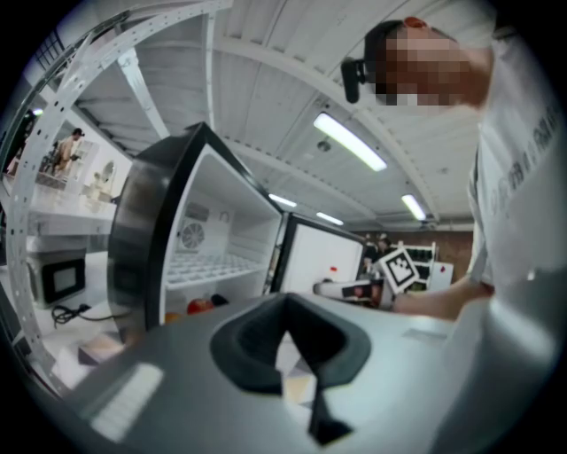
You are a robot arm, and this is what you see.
distance from camera to the spot at pixel (311, 164) (meters):
2.7
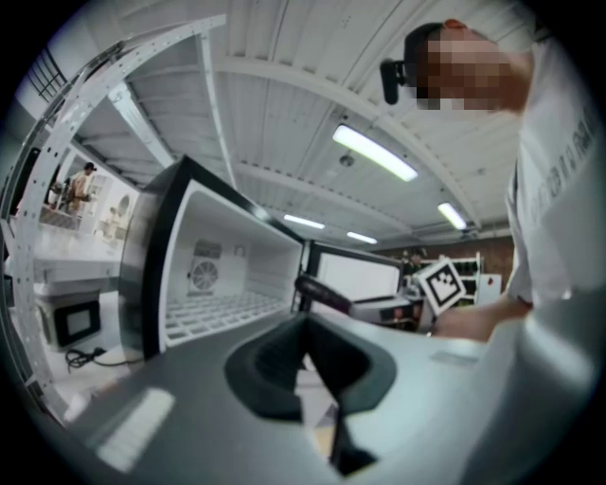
distance from camera to the spot at pixel (267, 175) (meters):
2.7
